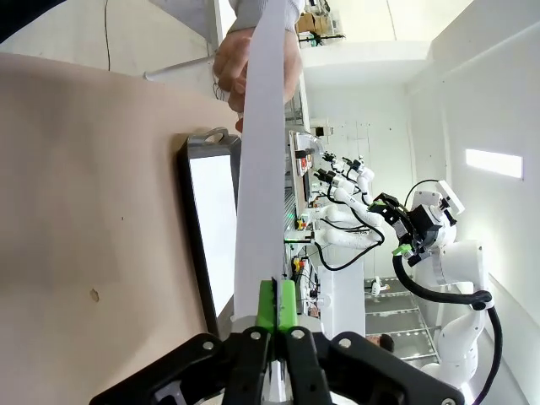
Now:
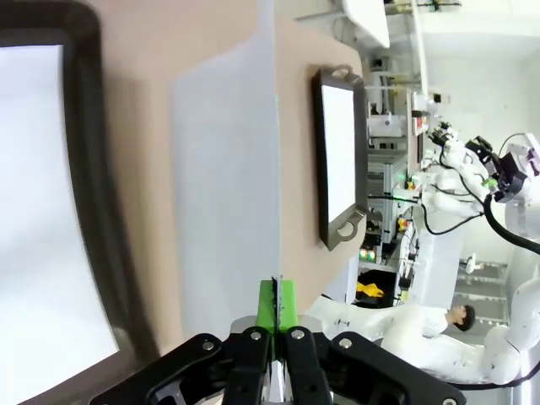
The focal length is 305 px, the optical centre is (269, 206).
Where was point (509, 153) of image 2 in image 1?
[419, 206]
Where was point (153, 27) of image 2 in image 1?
out of view
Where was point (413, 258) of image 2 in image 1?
[315, 295]
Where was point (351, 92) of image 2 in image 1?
[228, 156]
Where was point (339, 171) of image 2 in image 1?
[222, 253]
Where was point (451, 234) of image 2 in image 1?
[351, 267]
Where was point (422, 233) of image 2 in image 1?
[320, 269]
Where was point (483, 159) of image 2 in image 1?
[389, 219]
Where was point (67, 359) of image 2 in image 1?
out of view
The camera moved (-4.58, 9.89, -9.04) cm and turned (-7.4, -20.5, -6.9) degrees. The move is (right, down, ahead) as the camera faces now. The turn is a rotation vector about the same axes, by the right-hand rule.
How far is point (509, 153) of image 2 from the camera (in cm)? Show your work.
Same point in image 1: (419, 206)
Lens distortion: too large to triangulate
Estimated depth ≈ 51.6 cm
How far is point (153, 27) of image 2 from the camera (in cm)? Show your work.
Same point in image 1: out of view, so can't triangulate
Estimated depth ≈ 26.8 cm
